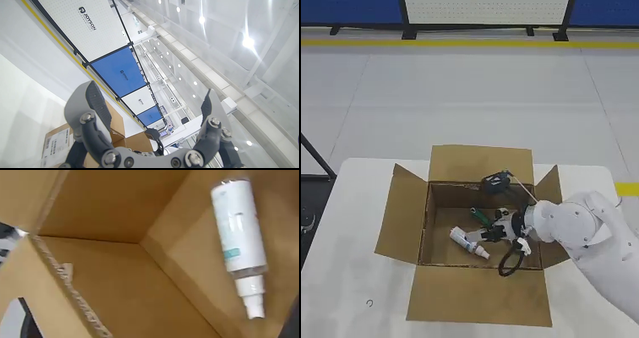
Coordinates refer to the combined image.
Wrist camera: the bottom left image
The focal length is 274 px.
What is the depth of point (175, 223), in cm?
33.9
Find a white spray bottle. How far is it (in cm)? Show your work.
Location: (241, 235)
Edge pixels: (228, 180), (257, 318)
Size in pixels = √((257 − 228)² + (318 − 180)²) = 141 px
Physical size ≈ 13.7 cm
Depth = focal length × physical size ÷ size in pixels = 274 × 13.7 ÷ 141 = 26.6 cm
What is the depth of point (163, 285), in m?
0.318
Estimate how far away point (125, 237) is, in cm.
32.8
